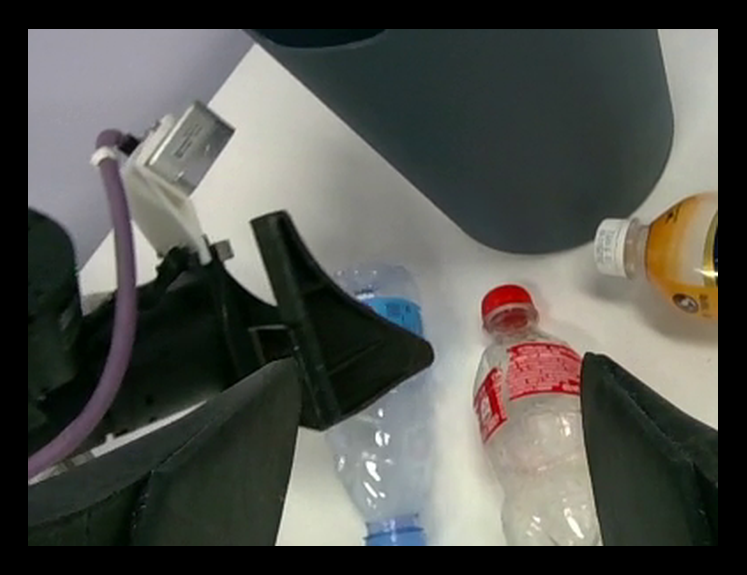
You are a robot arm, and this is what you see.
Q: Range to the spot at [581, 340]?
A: Maybe 37.7 centimetres.
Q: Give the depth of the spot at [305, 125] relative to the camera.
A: 58.9 centimetres.
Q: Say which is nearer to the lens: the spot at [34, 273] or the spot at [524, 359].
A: the spot at [34, 273]
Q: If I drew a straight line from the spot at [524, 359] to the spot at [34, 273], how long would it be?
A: 20.7 centimetres
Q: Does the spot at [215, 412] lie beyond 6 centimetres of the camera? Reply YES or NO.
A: YES
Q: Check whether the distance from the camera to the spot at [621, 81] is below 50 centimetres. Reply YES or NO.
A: YES
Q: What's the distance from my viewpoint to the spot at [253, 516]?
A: I'd say 11.8 centimetres.
